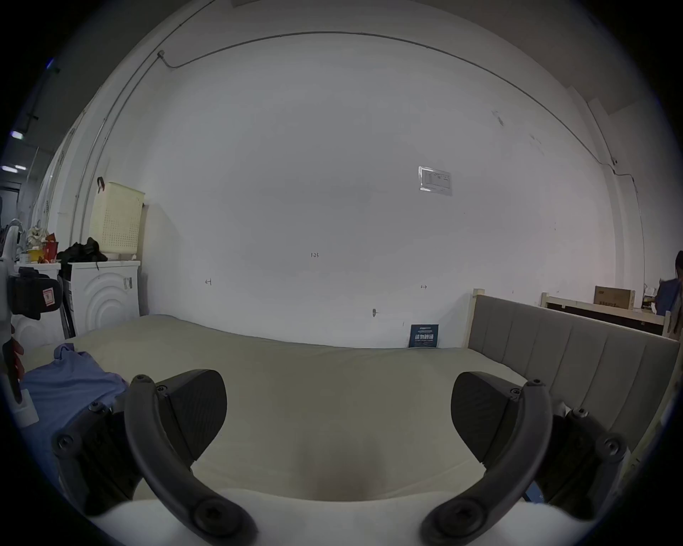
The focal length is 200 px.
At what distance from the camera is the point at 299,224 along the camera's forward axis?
1.03 meters

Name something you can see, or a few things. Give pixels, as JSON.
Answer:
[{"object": "blue short-sleeved shirt", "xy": [70, 387]}, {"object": "grey padded headboard", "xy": [576, 360]}]

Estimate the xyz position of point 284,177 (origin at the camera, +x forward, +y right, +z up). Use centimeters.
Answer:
(101.7, -31.9, 53.4)

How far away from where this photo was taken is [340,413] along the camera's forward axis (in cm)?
47.7

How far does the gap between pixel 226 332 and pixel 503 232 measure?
186.7cm

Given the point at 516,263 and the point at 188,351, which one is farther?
the point at 516,263

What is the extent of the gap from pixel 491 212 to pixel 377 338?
1.09 metres

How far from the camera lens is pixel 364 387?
621 mm

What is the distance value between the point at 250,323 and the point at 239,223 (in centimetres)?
56.9

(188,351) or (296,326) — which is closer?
(188,351)

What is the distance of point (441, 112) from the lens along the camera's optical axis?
3.334 feet

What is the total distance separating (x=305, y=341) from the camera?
3.444 ft

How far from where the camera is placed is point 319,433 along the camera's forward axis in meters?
0.39

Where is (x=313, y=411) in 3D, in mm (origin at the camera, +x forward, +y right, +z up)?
(474, -77, -385)

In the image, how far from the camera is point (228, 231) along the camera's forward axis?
102.3cm

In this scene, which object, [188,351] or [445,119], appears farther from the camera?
[445,119]

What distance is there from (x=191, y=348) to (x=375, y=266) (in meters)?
0.99

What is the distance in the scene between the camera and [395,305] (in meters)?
1.06
